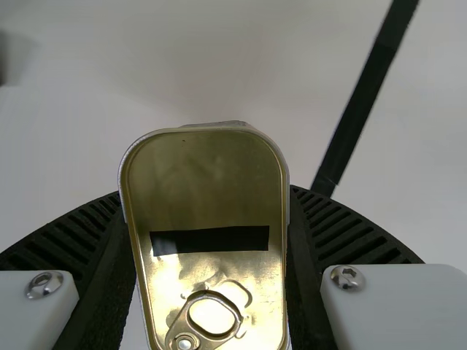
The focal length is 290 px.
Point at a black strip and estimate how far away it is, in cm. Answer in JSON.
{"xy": [399, 14], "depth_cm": 20.4}
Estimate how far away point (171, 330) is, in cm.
9.9
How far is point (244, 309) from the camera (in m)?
0.099
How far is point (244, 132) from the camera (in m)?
0.090
